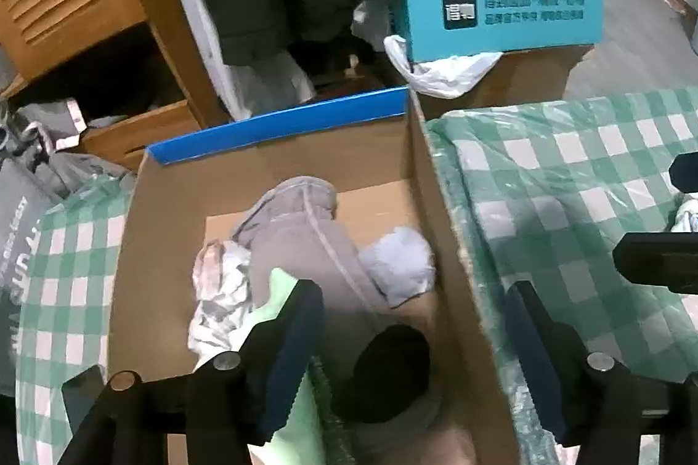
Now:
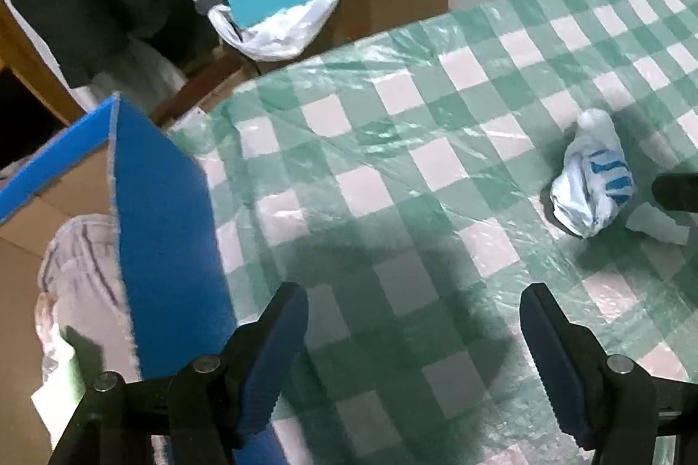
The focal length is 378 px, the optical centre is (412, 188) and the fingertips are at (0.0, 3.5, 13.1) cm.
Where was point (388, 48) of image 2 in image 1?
[565, 113]
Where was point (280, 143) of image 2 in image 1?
[490, 165]
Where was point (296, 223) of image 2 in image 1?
[507, 226]
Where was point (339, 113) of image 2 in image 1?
[530, 153]
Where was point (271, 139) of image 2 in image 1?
[482, 159]
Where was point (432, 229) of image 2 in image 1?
[596, 247]
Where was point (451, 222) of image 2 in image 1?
[607, 245]
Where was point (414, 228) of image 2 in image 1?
[584, 245]
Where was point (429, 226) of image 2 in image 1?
[594, 245]
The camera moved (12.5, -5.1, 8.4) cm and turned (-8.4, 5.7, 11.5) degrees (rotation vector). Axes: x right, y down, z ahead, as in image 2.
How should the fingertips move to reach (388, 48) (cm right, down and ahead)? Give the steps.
Same point in image 1: (565, 113)
Lens distortion: too large to triangulate
Depth ≈ 29.7 cm
Right of the camera ≈ -2.0 cm
Down from the camera ≈ -11.6 cm
Offset = (right, down, depth) - fingertips = (-2.0, -11.6, 29.7) - (0.0, 3.5, 13.1) = (-2.0, -15.1, 16.6) cm
Between the fingers? no
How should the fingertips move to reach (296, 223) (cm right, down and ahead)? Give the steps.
Same point in image 1: (507, 226)
Lens distortion: small
Without the rotation = (507, 226) rotated by (8.4, -5.7, -11.5) degrees = (468, 155)
Parallax in x = 468 - 296 = 172 px
Pixels from centre = 468 - 412 = 56 px
Depth = (focal length · move right - pixels from centre · move ahead) / parallax = (378 · 12.5 - 56 · 8.4) / 172 = (4725 - 470.4) / 172 = 4254.6 / 172 = 24.7 cm
Right of the camera ≈ -7.9 cm
Down from the camera ≈ 2.4 cm
Offset = (right, down, depth) - fingertips = (-7.9, 2.4, 24.7) - (0.0, 3.5, 13.1) = (-7.9, -1.1, 11.6) cm
Between the fingers? no
